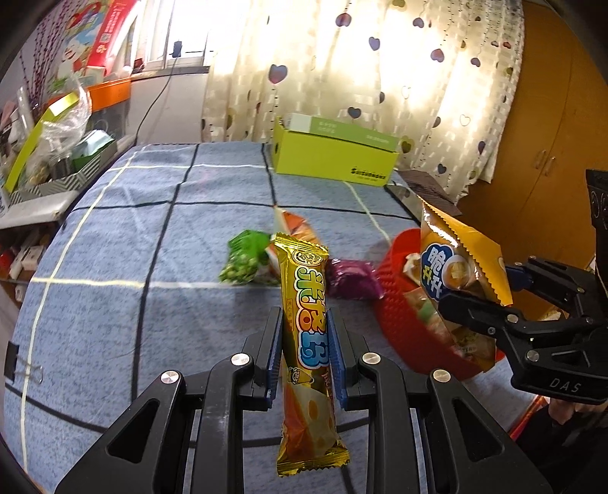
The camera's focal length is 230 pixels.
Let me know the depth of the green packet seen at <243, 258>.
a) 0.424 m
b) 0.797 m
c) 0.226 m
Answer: c) 0.226 m
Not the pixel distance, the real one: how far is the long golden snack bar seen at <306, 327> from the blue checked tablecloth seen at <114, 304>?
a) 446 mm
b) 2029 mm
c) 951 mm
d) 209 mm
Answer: d) 209 mm
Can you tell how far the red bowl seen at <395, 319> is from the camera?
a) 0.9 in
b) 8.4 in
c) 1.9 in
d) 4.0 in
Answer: b) 8.4 in
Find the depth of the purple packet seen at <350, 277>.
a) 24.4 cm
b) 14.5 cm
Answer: a) 24.4 cm
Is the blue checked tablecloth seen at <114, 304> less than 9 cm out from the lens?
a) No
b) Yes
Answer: a) No
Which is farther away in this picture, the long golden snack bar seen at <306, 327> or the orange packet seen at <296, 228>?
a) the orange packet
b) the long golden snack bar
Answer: a) the orange packet
